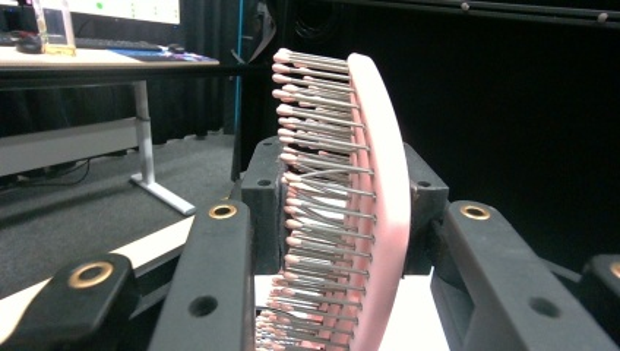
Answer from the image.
range to the surface at (25, 274):
1121 millimeters.
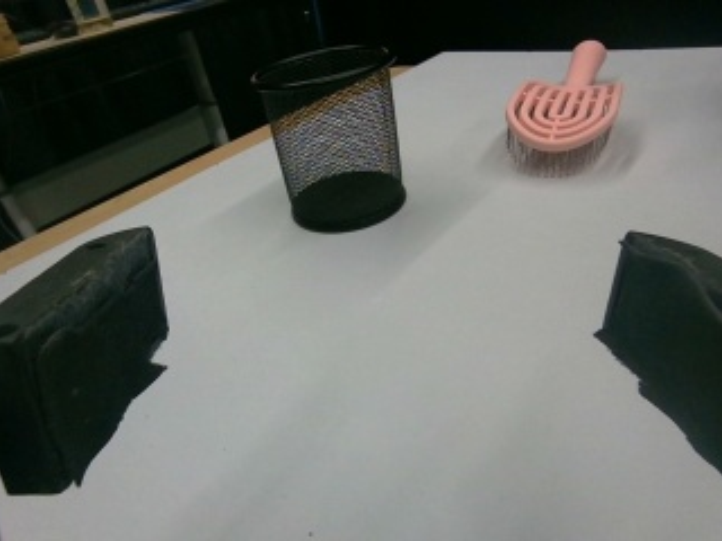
range to the surface at (425, 127):
466 millimeters.
